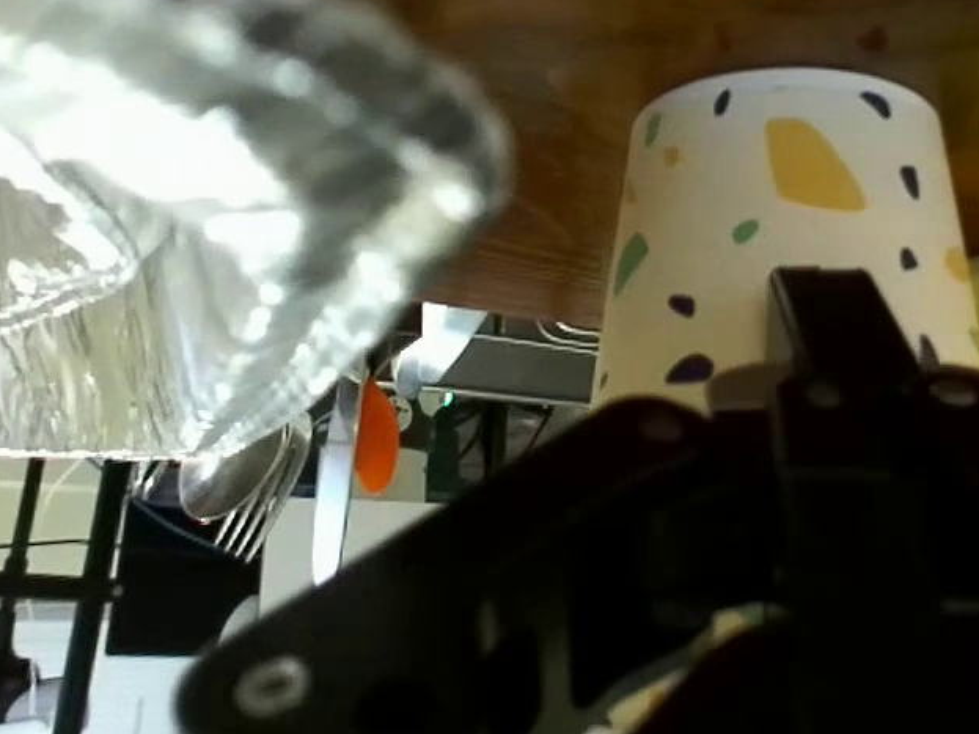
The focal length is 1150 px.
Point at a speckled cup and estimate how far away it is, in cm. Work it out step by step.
Pixel: (783, 159)
Opposite edges: (614, 255), (954, 205)
Span in the image = sqrt((954 - 614)**2 + (255 - 205)**2) = 344 px
Physical span ~ 6.0 cm
Depth = focal length * physical span / span in the image = 1150 * 6.0 / 344 = 20.1 cm
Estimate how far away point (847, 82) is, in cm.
20.1
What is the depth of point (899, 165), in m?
0.20
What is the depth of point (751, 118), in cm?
19.7
